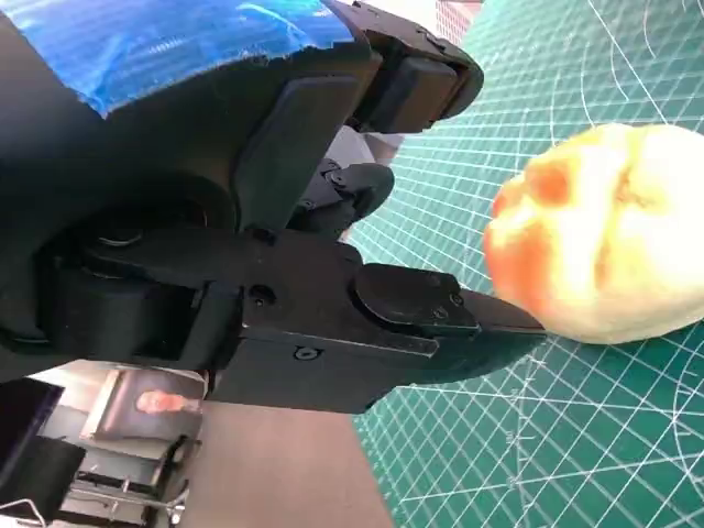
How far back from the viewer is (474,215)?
25.5cm

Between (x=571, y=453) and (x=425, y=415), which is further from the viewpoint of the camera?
(x=425, y=415)

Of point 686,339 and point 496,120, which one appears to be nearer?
point 686,339

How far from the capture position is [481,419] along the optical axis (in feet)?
0.593

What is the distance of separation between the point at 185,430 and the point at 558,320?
3081 millimetres

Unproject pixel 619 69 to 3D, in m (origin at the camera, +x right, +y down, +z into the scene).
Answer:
(0.129, -0.095, 0.205)

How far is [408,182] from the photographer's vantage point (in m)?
0.361

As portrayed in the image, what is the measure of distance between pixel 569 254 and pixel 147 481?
3026 millimetres

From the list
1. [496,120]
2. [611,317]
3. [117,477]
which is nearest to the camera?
[611,317]

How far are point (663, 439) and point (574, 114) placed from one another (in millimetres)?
162

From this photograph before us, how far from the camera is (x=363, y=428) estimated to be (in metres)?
0.251

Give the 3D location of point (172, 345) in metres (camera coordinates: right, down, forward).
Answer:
(-0.029, 0.013, 0.069)

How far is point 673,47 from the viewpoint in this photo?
0.601 ft

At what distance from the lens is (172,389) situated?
9.410 feet

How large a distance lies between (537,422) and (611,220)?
0.256 feet

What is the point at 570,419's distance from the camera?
0.147 m

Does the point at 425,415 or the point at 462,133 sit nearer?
the point at 425,415

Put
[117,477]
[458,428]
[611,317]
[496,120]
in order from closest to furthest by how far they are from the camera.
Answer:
1. [611,317]
2. [458,428]
3. [496,120]
4. [117,477]

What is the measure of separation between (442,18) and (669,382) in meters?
1.687

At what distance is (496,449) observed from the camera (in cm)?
16.7

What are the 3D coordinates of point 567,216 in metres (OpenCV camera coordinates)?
(0.069, -0.016, 0.137)

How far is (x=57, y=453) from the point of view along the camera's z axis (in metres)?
2.393

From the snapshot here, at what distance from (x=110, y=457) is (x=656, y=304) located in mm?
3094
